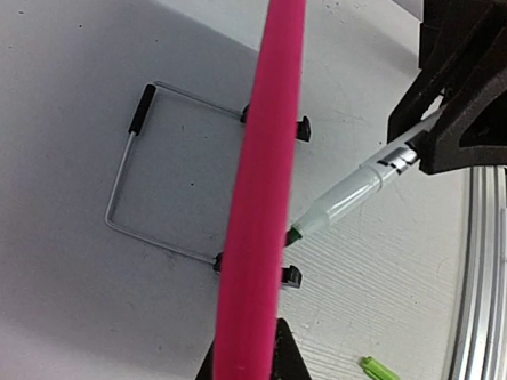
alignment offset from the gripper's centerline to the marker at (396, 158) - right by 4.1 cm, up by 3.4 cm
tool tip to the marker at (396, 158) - 6.3 cm
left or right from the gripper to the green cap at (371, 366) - right
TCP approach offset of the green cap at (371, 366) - 12.2 cm
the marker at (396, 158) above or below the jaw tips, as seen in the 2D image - above
